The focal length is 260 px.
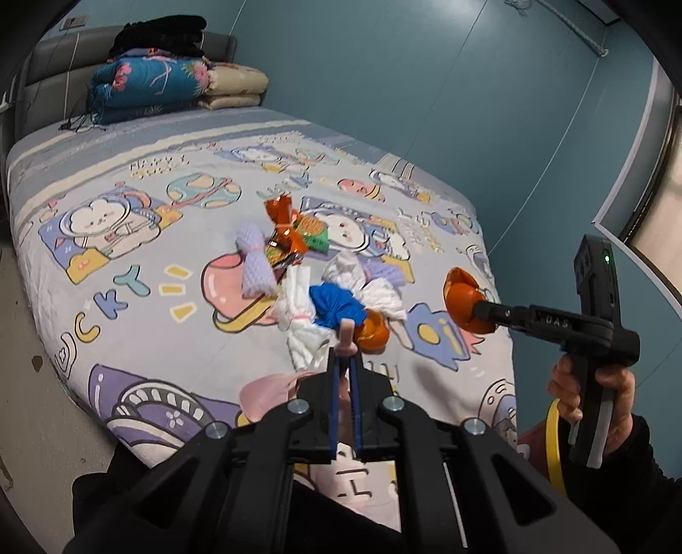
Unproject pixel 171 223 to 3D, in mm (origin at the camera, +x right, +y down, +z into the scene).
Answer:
(-300, -117, 384)

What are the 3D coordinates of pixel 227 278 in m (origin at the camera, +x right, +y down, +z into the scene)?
(-0.162, -0.016, 0.349)

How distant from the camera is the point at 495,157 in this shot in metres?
1.331

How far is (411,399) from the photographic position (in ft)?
1.013

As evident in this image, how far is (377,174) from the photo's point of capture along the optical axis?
39.00 inches

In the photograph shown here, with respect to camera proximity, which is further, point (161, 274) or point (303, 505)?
point (161, 274)

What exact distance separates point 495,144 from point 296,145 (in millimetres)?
1266

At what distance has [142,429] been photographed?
165 millimetres

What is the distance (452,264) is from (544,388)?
559 millimetres

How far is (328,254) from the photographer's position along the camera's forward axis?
479 millimetres

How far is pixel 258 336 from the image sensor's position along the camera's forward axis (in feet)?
0.985

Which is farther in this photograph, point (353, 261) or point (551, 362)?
point (551, 362)

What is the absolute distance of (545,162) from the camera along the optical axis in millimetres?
1182

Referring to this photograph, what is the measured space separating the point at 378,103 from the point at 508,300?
146.1cm

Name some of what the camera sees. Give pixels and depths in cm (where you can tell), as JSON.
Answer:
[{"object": "teal wall", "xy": [426, 85], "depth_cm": 123.6}, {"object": "bedspread", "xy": [128, 298], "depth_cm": 25.0}, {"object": "pink bag", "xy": [273, 390]}]

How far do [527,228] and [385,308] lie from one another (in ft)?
4.664

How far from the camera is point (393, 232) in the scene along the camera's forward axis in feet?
2.093

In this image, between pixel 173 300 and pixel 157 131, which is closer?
pixel 173 300
